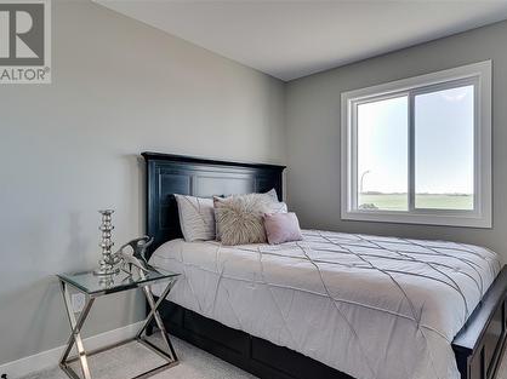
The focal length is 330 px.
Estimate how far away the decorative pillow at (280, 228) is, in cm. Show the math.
Opposite edges: (264, 228), (300, 228)
Actual span ~ 28.9 cm
Span in pixels = 300 - 264 = 36 px
Depth = focal length * actual span / span in pixels = 330 * 28.9 / 36 = 264.9 cm
